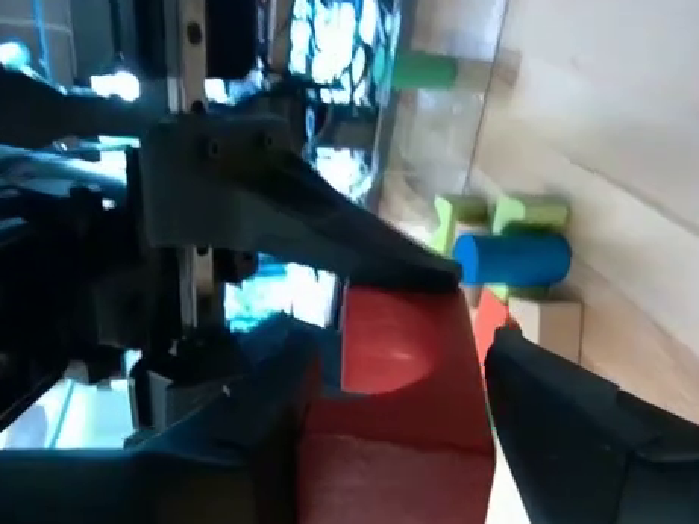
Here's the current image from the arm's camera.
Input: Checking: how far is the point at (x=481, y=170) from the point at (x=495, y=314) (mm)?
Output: Estimated: 126mm.
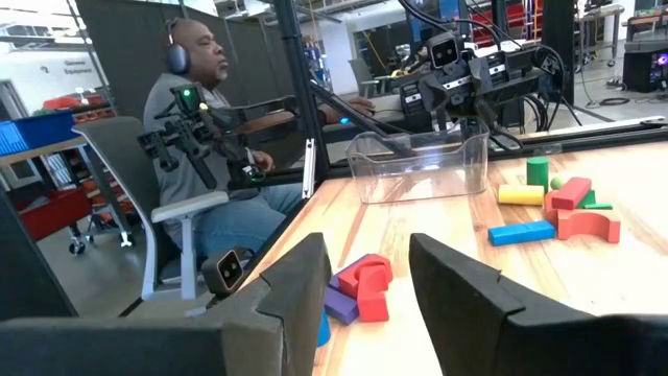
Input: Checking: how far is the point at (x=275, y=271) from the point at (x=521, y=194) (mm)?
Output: Estimated: 524mm.
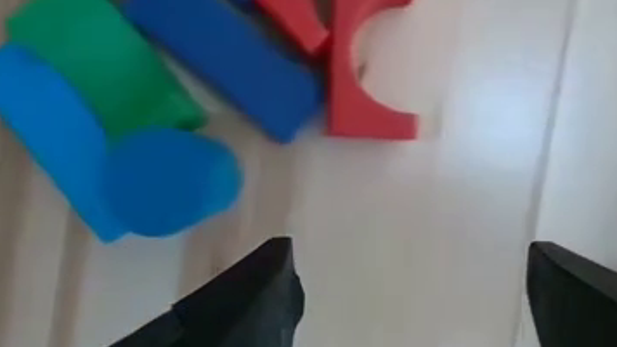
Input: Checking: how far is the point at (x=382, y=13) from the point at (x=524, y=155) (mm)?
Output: Estimated: 77mm.
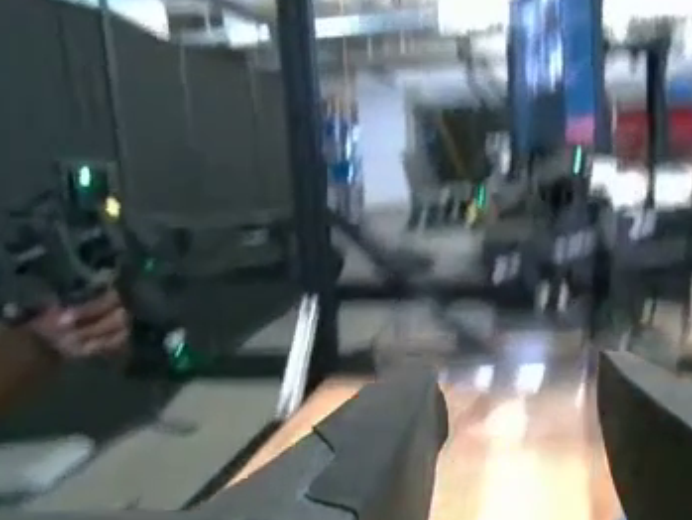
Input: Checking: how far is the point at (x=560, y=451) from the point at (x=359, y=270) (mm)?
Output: Estimated: 399mm.
